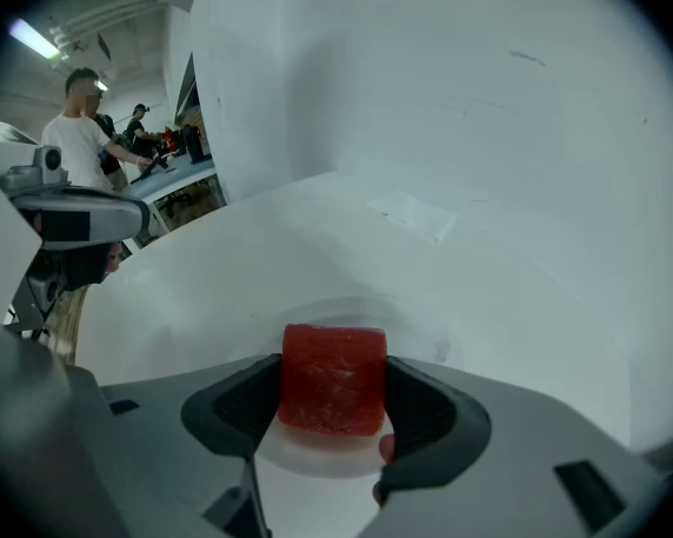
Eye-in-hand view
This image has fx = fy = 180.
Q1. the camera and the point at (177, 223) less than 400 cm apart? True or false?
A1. True

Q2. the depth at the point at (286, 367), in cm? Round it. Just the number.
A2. 9

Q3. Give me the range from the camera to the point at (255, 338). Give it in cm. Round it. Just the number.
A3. 15

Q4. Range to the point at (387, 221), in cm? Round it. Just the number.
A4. 26

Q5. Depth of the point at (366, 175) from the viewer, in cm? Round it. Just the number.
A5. 37

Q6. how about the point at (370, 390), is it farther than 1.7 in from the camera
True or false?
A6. True

